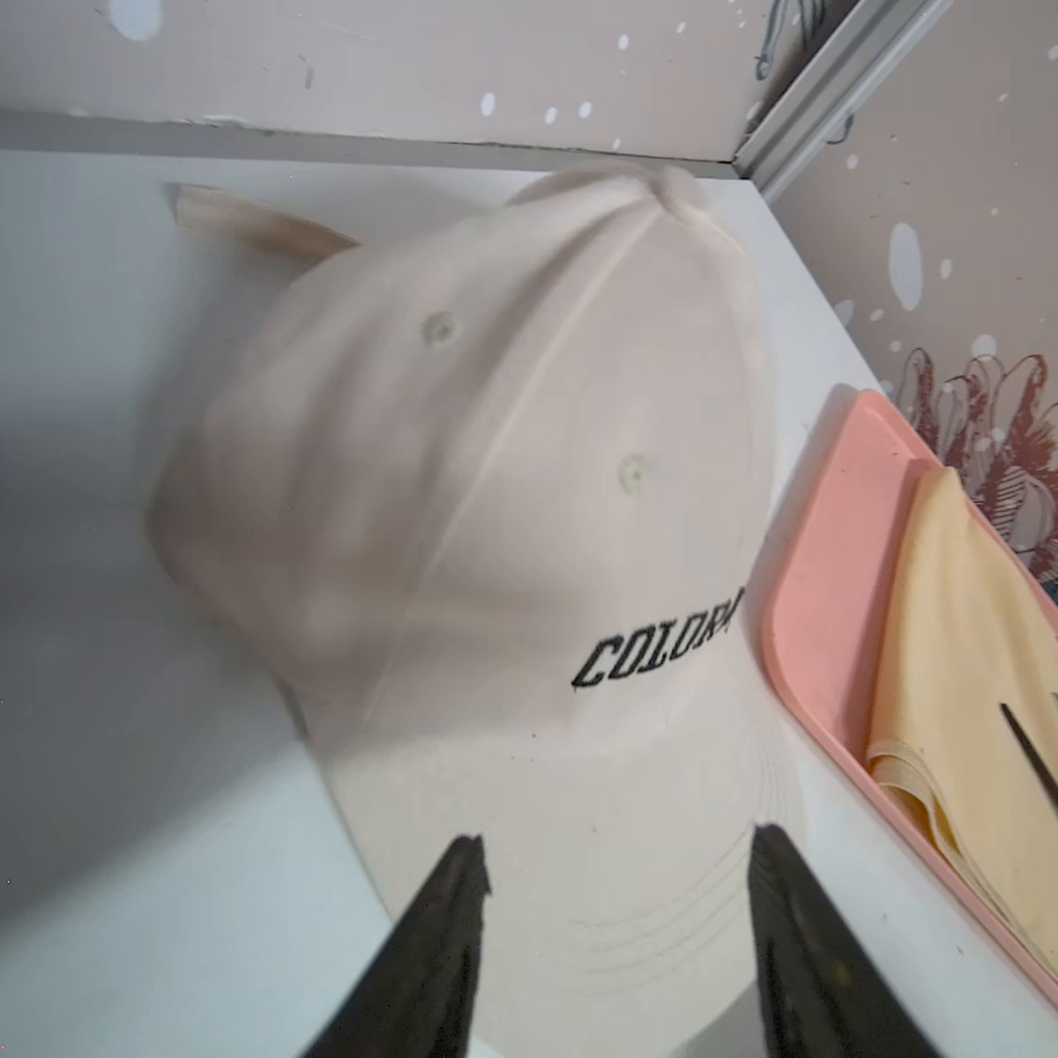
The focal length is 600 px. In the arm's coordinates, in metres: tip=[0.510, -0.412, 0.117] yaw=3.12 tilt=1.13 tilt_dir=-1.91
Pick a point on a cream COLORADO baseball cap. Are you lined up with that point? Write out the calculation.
Cream COLORADO baseball cap: at (502, 503)
Going straight down, the gripper lands at: (417, 881)
Gap right in the image: about -0.021 m (as if seen from straight overhead; perspective puts the point's pixel right of the landing spot)
Gap up in the image: about 0.060 m
Image right, in the arm's axes = (cos(yaw), sin(yaw)) = (cos(3.12), sin(3.12)) = (-1.000, 0.022)
Image up, in the arm's axes = (-sin(yaw), cos(yaw)) = (-0.022, -1.000)
Move = gap right * image right + gap up * image up = -0.021 * (-1.000, 0.022) + 0.060 * (-0.022, -1.000) = (0.020, -0.060) m
Goal = tip + move = (0.510, -0.412) + (0.020, -0.060) = (0.530, -0.472) m
Distance to move = sqrt(0.020^2 + (-0.060)^2) = 0.063 m
Lined up (within 0.02 m)? 0.063 >= 0.02, so no
